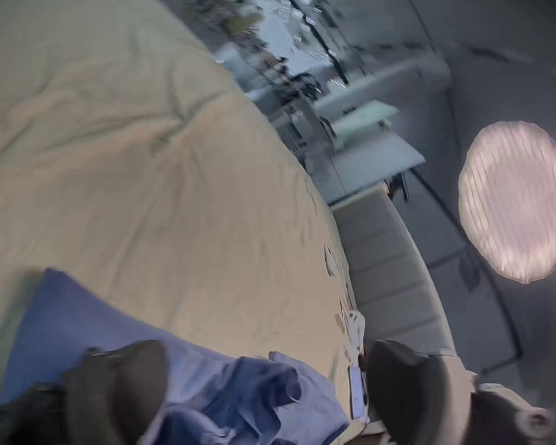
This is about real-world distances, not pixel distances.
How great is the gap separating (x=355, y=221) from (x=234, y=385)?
1.191 m

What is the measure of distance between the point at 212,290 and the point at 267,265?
0.163 m

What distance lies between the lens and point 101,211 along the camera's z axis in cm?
15.3

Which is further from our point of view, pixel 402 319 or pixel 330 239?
pixel 330 239

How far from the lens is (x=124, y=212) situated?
0.177 metres

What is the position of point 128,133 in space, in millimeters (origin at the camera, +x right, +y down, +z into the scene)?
(-178, -112, 213)

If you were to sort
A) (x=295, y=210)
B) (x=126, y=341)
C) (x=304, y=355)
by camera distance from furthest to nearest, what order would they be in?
(x=295, y=210) → (x=304, y=355) → (x=126, y=341)

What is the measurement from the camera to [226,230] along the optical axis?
32.7 centimetres

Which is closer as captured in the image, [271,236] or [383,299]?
[271,236]

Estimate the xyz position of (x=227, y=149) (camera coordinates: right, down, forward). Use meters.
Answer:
(-0.106, -0.157, 0.446)

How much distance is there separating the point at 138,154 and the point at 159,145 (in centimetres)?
4.5

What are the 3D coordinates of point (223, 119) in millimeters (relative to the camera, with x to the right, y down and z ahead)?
(-131, -256, 497)

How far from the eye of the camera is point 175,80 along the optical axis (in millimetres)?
359

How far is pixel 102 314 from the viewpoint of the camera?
92 millimetres

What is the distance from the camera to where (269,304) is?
1.141 feet

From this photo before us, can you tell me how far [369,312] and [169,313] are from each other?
0.868 metres

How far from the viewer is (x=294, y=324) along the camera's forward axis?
39.7 centimetres

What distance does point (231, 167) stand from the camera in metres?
0.430

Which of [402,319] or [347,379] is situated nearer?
[347,379]

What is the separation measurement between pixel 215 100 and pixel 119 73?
30.4 centimetres

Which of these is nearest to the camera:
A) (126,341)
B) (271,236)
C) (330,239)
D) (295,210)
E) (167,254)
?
(126,341)

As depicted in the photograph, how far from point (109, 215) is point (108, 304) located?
80 millimetres

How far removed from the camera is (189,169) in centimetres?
30.1
